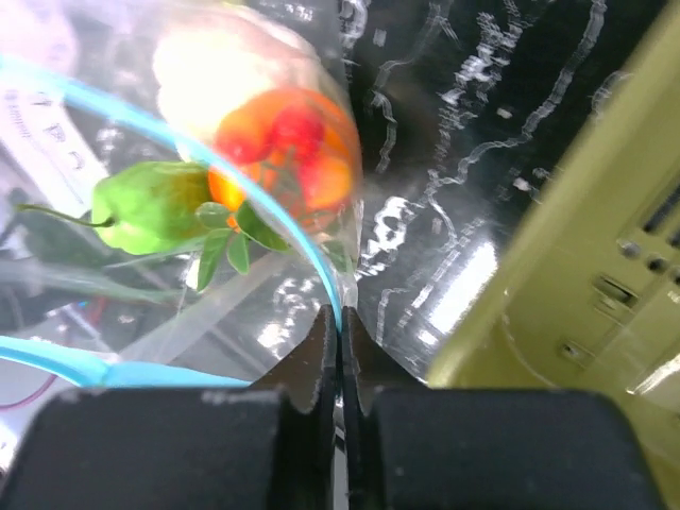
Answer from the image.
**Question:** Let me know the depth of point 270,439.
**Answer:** Approximately 0.034 metres

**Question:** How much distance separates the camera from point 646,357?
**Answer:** Approximately 0.260 metres

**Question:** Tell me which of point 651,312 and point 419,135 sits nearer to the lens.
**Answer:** Point 651,312

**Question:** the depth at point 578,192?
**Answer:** Approximately 0.258 metres

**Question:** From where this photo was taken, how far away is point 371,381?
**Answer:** Approximately 0.081 metres

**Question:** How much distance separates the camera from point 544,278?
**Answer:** Approximately 0.276 metres

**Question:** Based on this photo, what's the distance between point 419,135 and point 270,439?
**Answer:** Approximately 0.292 metres

